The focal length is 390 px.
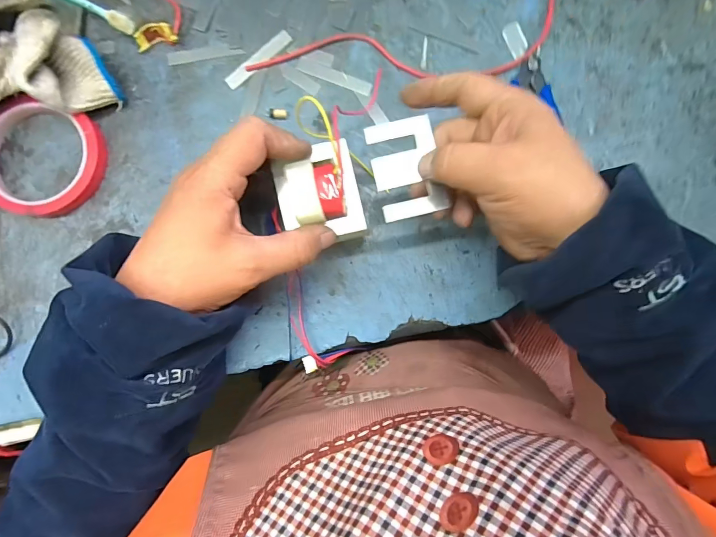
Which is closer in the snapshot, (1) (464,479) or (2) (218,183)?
(1) (464,479)

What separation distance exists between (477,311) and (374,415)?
140mm

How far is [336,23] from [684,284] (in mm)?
321

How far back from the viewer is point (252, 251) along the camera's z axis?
0.23 meters

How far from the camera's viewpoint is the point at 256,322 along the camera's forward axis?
0.32 m

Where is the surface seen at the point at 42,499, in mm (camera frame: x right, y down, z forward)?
(-200, 147, 249)

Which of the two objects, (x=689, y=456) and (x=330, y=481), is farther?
(x=689, y=456)

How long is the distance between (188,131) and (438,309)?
25.5cm

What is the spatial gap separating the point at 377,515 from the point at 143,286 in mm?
176

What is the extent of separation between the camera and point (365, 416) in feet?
0.72

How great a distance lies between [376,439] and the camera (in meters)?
0.20

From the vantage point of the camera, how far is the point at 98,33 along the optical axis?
33.3cm

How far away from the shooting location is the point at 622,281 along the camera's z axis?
0.703 ft

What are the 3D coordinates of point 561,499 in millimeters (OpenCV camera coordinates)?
(83, 94, 154)

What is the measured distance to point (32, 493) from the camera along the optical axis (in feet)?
0.82

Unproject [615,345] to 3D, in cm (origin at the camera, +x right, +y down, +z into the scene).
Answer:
(16.8, 5.0, 24.6)

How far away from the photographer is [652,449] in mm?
283

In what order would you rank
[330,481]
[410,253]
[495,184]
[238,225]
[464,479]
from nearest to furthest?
[464,479] → [330,481] → [495,184] → [238,225] → [410,253]

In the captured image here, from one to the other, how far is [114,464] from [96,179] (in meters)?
0.22

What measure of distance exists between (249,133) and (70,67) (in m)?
0.20

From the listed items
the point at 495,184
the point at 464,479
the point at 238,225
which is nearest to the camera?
the point at 464,479

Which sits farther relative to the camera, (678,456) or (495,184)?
(678,456)

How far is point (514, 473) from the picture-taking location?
0.16 m
